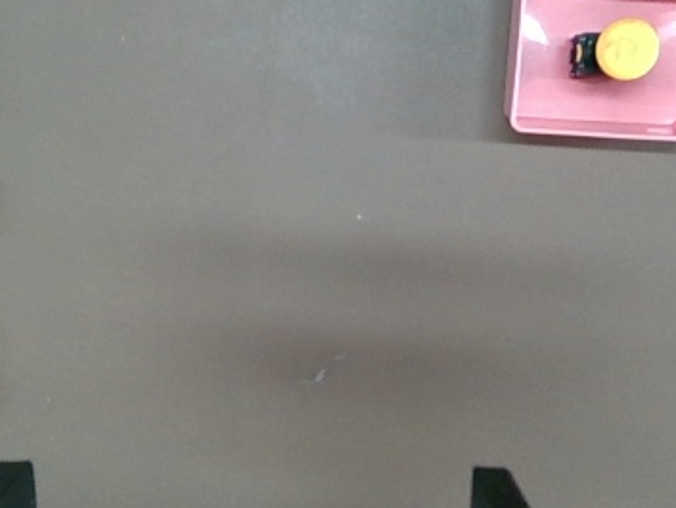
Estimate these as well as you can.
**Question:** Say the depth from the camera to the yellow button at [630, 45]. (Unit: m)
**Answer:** 0.471

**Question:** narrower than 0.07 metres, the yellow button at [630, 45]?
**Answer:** yes

